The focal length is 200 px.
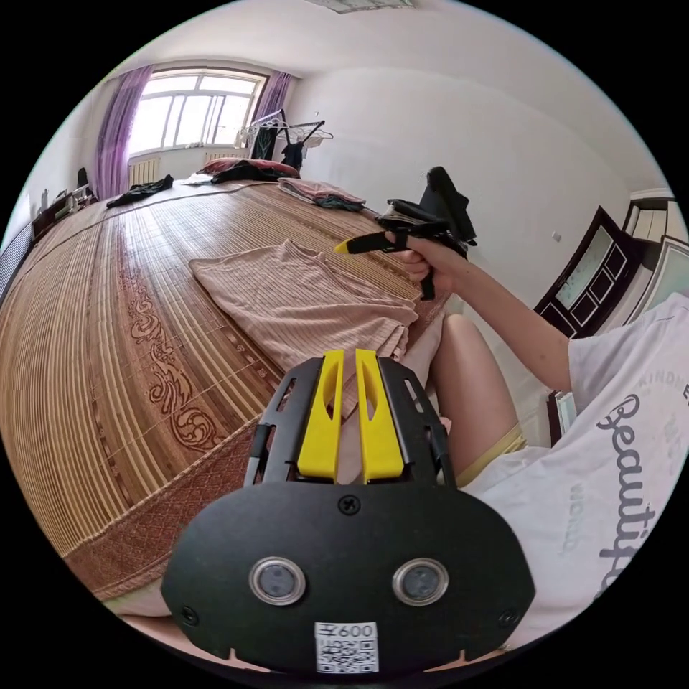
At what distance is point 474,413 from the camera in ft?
1.50

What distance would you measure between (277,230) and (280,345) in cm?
61.7

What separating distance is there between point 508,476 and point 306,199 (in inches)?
58.00

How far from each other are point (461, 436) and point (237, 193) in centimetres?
162.8

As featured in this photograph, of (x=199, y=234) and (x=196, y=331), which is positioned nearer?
(x=196, y=331)

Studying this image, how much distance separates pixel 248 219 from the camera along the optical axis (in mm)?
701

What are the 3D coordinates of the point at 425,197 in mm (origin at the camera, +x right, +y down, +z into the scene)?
(1134, -2182, 2303)

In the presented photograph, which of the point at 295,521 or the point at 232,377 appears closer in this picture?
the point at 295,521

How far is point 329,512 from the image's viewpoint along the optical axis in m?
0.04

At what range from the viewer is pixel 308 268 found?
51.8 centimetres

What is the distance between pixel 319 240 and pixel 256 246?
0.26 meters

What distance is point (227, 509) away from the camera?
4.1cm

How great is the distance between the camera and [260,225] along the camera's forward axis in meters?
0.69

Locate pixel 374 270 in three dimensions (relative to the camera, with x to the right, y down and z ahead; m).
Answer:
(0.092, -0.267, 0.653)

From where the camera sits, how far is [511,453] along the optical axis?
0.37 metres

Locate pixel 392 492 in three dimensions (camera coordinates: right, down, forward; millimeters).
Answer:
(13, 41, 49)

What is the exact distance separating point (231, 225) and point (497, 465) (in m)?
1.14

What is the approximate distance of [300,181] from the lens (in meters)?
1.01

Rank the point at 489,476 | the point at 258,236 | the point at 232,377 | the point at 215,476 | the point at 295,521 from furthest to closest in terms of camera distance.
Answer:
the point at 258,236, the point at 489,476, the point at 232,377, the point at 215,476, the point at 295,521

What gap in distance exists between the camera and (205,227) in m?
0.56

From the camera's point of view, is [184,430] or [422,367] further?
[422,367]

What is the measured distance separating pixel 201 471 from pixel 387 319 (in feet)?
1.43

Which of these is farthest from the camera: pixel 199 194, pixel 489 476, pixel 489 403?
pixel 199 194
